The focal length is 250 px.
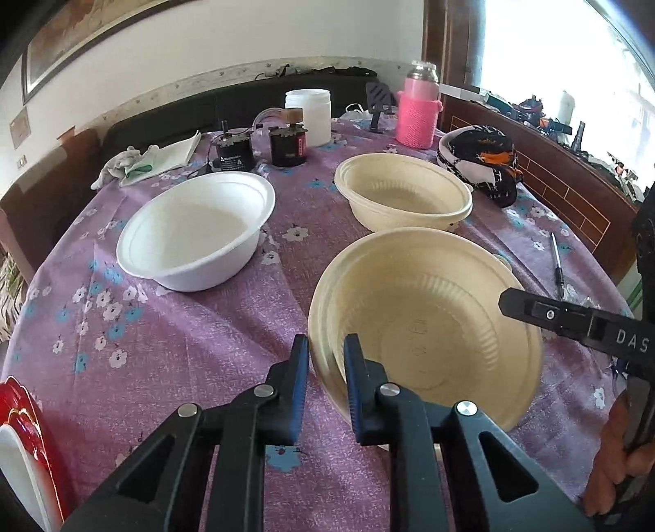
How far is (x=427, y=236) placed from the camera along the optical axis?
16.3cm

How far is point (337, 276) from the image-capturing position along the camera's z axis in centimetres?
14.1

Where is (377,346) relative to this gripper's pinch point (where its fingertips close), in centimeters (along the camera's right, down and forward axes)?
(3.3, 1.1, 2.5)

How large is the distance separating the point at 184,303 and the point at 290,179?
22.6 centimetres

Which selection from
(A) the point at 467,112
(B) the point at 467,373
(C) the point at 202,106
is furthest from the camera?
(C) the point at 202,106

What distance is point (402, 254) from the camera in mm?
167

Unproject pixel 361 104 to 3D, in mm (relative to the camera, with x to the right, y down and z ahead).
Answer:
(209, -1017, 1236)

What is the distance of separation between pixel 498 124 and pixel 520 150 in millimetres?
166

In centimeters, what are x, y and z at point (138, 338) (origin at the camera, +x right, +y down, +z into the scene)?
(-15.9, 5.3, 16.4)

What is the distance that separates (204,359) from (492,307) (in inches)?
8.12

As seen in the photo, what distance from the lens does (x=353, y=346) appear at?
109 mm

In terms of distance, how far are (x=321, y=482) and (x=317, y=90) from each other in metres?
0.55

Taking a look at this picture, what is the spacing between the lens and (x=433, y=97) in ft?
1.19

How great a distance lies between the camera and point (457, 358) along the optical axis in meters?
0.15

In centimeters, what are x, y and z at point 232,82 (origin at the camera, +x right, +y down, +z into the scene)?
(-58.4, -120.3, 114.7)

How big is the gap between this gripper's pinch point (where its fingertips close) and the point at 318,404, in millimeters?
43

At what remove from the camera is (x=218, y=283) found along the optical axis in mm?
191

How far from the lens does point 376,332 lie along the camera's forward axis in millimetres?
160

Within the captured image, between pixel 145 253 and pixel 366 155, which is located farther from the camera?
pixel 366 155

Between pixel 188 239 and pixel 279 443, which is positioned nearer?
pixel 279 443

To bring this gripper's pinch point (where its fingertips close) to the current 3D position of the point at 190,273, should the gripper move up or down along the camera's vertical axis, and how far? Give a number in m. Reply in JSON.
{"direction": "up", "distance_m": 0.037}

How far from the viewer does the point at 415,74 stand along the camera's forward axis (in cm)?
34.2

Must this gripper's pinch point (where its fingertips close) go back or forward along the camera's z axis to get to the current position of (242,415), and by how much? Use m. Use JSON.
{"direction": "back", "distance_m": 0.065}

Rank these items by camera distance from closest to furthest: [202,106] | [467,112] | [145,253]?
[145,253]
[467,112]
[202,106]

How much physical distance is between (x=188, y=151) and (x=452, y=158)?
53.1cm

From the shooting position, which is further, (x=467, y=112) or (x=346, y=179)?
(x=467, y=112)

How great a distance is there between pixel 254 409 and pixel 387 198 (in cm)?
28.1
